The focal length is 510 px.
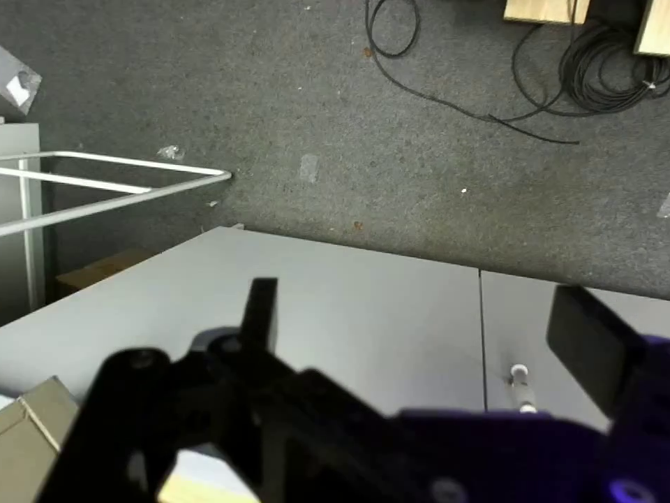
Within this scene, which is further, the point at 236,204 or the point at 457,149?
the point at 236,204

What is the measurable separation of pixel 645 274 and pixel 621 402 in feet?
3.985

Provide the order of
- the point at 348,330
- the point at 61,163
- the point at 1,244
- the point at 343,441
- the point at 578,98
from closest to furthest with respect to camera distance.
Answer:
1. the point at 343,441
2. the point at 348,330
3. the point at 578,98
4. the point at 1,244
5. the point at 61,163

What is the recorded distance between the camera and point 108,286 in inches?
31.02

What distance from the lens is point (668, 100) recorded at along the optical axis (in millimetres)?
1052

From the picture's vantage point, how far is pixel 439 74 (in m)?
1.137

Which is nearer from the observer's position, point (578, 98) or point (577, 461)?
point (577, 461)

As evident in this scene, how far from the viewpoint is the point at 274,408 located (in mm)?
90

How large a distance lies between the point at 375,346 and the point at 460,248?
589mm

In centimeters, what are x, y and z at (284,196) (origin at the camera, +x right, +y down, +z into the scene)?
(-12.9, -13.9, 129.2)

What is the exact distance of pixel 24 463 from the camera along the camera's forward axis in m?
0.350

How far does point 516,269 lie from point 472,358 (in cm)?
56.1

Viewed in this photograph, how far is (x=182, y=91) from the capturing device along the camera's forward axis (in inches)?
50.72

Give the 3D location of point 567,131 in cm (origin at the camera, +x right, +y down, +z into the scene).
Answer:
(48.8, -25.2, 110.8)

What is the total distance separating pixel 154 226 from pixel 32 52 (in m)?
0.578

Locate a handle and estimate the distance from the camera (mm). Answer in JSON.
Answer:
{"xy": [522, 384], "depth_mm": 609}

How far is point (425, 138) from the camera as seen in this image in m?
1.177

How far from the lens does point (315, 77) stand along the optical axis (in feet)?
3.935
